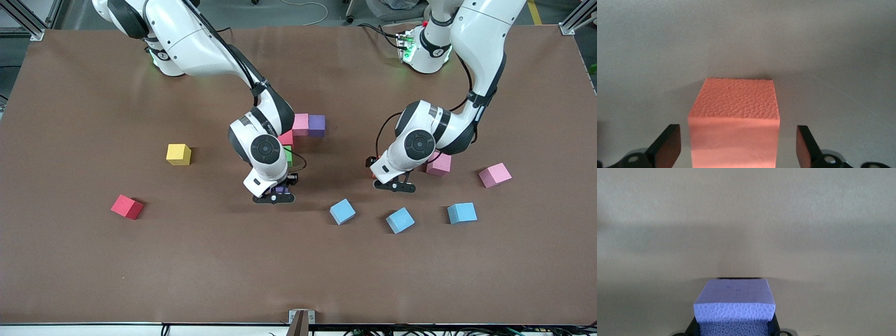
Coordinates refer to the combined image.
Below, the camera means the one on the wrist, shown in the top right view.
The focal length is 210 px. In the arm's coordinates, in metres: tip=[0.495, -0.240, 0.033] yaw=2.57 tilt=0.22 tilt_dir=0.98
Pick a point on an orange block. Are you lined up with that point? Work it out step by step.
Orange block: pixel (734, 135)
Spot straight below the gripper: (738, 138)
Gap right in the image ≈ 0.000 m
Gap up in the image ≈ 0.019 m
Image right, in the arm's axes = (cos(yaw), sin(yaw)) = (cos(2.57), sin(2.57)) = (-0.841, 0.541)
Image up, in the arm's axes = (-sin(yaw), cos(yaw)) = (-0.541, -0.841)
Move = gap right · image right + gap up · image up = 0.000 · (-0.841, 0.541) + 0.019 · (-0.541, -0.841) = (-0.010, -0.016) m
New position = tip + move = (0.495, -0.240) + (-0.010, -0.016) = (0.485, -0.256) m
Distance to move = √((-0.010)² + (-0.016)²) = 0.019 m
Lined up (within 0.02 m)? 0.019 < 0.02, so yes
